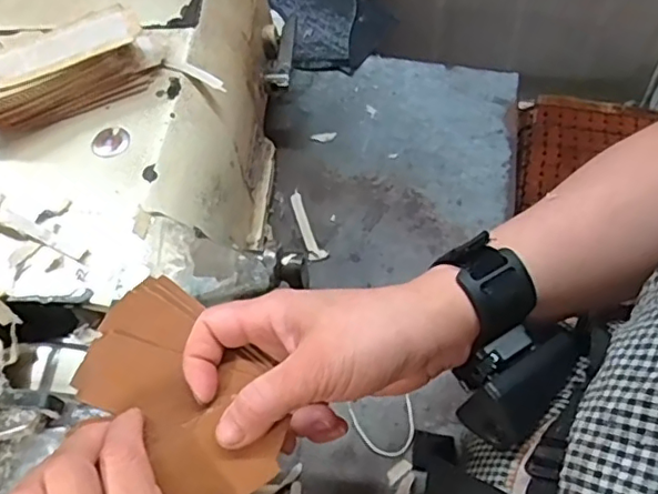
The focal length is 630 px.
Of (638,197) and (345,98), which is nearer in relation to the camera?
(638,197)

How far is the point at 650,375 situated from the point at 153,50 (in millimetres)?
367

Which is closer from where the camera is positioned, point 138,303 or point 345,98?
point 138,303

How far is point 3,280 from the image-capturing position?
0.362 metres

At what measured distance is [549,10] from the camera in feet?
2.377

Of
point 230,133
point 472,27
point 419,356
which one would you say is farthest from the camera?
point 472,27

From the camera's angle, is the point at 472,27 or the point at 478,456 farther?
the point at 472,27

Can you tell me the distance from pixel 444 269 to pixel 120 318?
0.582 ft

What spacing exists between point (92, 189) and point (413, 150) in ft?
0.910

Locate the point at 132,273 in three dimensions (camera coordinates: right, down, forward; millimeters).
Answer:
(-113, 15, 365)

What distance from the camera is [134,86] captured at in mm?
425

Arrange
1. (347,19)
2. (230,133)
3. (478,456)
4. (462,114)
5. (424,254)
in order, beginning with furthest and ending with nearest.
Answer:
(347,19)
(462,114)
(424,254)
(230,133)
(478,456)

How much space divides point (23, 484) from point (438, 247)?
1.107ft

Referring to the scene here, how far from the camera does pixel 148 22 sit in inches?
18.11

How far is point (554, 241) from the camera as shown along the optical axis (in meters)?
0.317

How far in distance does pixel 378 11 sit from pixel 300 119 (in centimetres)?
15.6

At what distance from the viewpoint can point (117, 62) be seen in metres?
0.414

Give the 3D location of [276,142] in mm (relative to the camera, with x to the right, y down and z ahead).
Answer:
(-46, -93, 561)

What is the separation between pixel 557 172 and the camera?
2.395 feet

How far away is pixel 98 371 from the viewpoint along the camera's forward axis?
34.0 centimetres

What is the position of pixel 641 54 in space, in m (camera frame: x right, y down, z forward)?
(0.383, -0.235, 0.763)

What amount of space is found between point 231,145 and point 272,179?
86mm

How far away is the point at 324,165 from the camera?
550 mm
